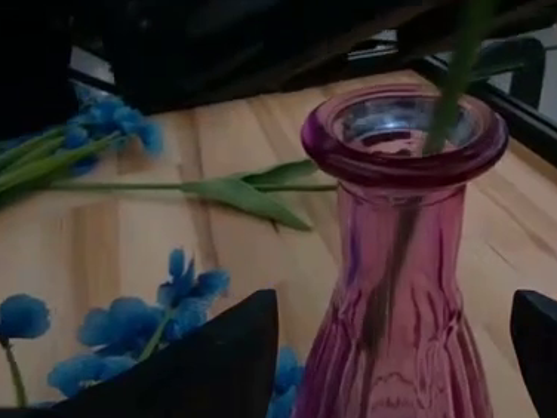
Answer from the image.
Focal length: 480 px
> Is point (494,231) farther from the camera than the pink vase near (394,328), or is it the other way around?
point (494,231)
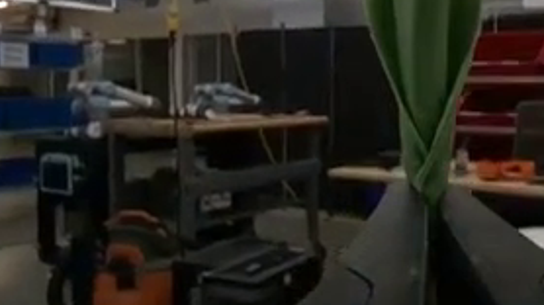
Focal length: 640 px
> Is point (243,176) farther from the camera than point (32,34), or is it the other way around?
point (32,34)
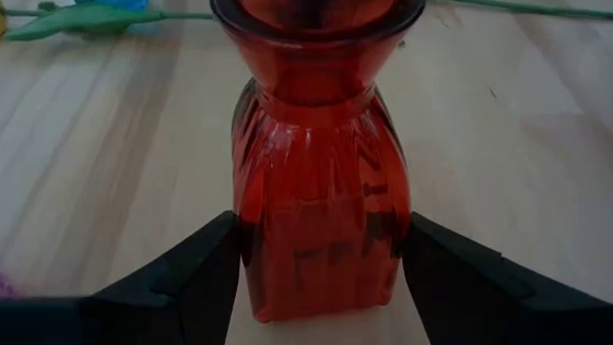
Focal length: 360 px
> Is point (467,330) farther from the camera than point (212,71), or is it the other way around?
point (212,71)
